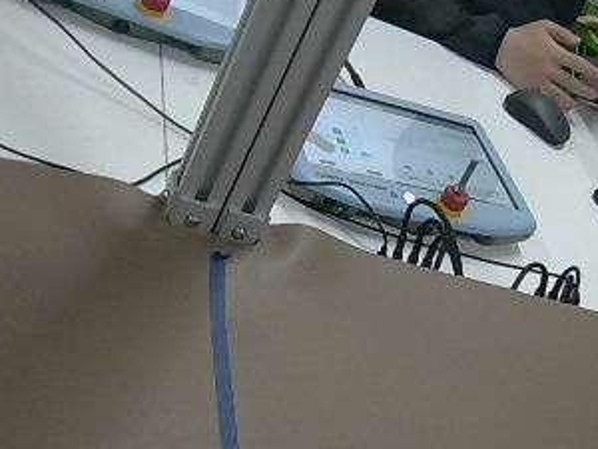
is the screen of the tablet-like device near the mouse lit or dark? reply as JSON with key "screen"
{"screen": "lit"}
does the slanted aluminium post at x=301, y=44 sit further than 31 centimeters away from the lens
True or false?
true
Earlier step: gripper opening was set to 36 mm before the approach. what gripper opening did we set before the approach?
The gripper opening was set to 36 mm.
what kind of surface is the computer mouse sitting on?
a white tabletop
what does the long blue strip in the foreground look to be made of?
adhesive tape
